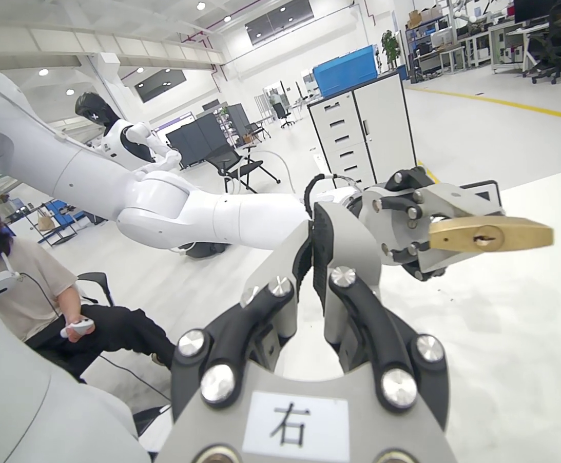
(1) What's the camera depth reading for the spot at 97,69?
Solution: 4.56 metres
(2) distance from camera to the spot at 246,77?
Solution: 6.08 metres
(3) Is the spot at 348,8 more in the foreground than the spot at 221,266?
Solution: no
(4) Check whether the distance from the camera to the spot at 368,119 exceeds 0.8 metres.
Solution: yes
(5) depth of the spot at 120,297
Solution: 2.60 metres
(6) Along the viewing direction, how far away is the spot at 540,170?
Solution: 1.57 metres
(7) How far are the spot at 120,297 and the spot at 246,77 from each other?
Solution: 5.84 metres
